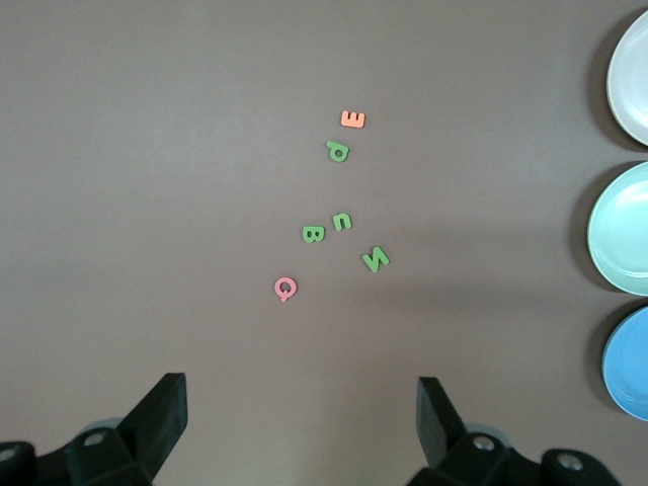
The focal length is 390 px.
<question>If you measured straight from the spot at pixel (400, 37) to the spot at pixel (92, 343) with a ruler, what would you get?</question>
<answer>67.4 cm</answer>
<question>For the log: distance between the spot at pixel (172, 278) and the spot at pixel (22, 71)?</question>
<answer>37.4 cm</answer>
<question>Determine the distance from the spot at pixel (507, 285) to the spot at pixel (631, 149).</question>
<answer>26.0 cm</answer>
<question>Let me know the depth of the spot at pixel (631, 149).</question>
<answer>56.3 cm</answer>
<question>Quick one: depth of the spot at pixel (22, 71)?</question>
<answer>57.6 cm</answer>
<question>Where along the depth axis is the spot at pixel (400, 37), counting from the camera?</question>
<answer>55.0 cm</answer>
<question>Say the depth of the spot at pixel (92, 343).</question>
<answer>64.1 cm</answer>
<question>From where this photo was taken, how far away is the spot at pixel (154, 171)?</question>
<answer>59.3 cm</answer>
